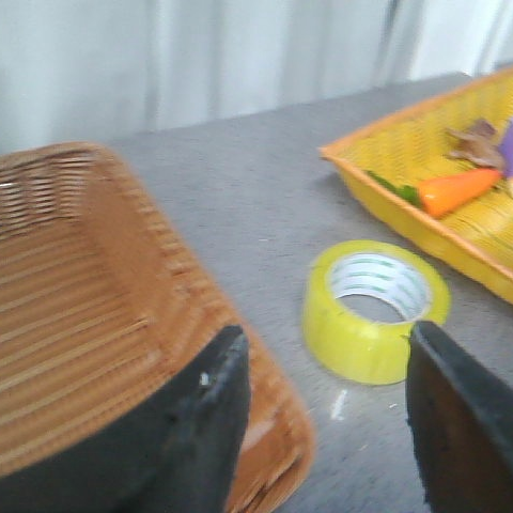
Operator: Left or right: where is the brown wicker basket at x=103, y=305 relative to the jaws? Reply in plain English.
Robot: From what I can see, left.
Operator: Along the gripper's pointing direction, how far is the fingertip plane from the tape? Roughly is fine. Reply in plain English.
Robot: About 0.23 m.
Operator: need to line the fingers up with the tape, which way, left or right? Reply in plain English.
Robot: From what I can see, right.
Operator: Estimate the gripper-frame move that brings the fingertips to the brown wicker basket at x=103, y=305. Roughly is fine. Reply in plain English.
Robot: You'd move 0.16 m to the left, 0.12 m down and 0.26 m forward.
